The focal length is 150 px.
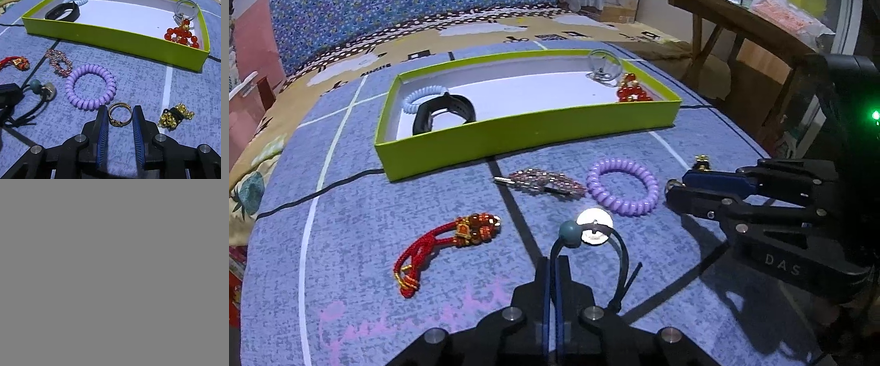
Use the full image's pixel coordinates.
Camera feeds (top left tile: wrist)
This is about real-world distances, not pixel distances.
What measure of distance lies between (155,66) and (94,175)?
130 millimetres

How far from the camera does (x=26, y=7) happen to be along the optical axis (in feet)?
0.939

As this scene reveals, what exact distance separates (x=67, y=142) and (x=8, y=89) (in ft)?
0.329

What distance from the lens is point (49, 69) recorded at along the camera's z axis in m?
0.165

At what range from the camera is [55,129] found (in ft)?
0.409

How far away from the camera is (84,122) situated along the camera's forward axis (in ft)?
0.422

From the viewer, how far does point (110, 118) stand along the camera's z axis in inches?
5.03

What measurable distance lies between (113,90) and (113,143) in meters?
0.051

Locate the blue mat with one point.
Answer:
(215, 104)

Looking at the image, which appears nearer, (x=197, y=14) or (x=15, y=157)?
(x=15, y=157)

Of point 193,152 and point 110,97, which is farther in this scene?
point 110,97

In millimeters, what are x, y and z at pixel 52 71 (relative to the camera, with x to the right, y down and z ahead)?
(-68, -19, 162)

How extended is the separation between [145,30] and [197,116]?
140mm

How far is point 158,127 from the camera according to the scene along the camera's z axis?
0.123 metres

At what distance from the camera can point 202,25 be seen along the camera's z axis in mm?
167

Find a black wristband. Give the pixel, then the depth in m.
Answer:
[63, 11], 0.236 m

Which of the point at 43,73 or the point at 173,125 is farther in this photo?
the point at 43,73

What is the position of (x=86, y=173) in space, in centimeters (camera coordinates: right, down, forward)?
(-2.0, 6.8, 10.3)

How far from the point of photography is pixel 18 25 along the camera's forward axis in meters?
0.233
